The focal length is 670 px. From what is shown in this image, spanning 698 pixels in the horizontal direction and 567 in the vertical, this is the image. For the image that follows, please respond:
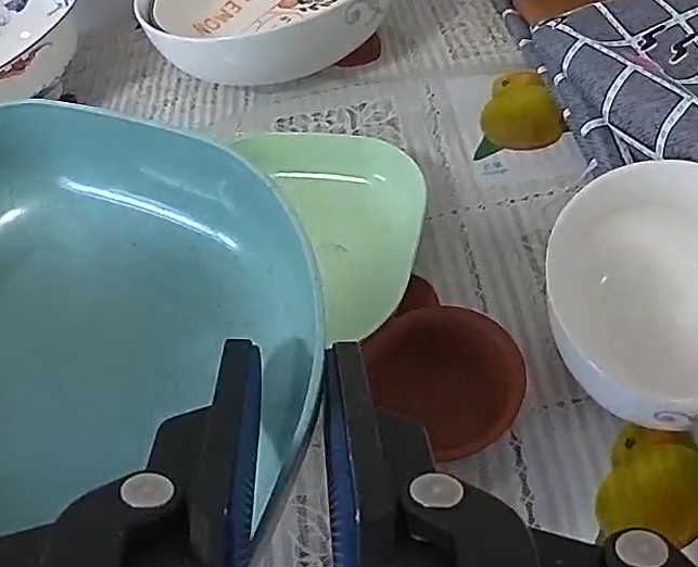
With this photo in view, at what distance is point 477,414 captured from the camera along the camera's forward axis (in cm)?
27.1

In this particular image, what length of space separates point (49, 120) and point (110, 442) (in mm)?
84

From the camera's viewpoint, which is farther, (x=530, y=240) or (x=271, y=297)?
(x=530, y=240)

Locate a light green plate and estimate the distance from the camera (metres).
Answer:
(364,224), 0.365 metres

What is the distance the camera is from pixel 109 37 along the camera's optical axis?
1.792 ft

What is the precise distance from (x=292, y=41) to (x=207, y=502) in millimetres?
362

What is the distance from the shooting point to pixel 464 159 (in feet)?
1.26

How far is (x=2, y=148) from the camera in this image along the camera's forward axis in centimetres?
16.1

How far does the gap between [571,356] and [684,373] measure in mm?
82

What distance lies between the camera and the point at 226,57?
40.0 cm

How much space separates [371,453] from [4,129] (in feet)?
0.44

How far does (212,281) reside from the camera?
5.95 inches

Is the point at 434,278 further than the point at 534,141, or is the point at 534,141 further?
the point at 534,141

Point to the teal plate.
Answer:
(71, 311)

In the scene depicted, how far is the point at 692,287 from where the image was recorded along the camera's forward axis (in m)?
0.29

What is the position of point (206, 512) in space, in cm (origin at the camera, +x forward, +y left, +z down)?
(7.8, 1.7, 2.8)

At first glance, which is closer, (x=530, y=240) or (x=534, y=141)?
(x=530, y=240)

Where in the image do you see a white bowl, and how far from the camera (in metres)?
(679,289), 0.291 metres

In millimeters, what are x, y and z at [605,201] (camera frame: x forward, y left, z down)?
(283, -115, -34)

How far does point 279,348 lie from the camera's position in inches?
5.45
